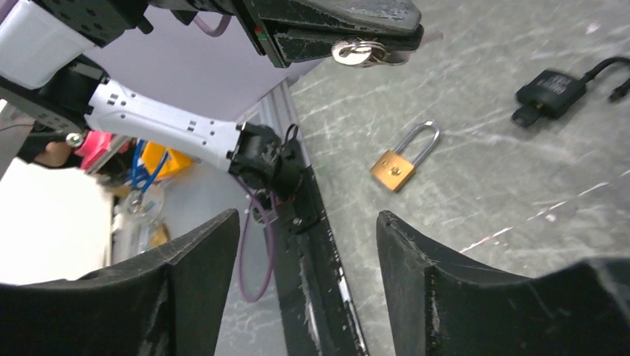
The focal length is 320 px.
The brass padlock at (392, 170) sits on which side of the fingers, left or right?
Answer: right
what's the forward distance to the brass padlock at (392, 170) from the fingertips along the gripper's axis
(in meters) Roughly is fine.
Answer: 0.23 meters
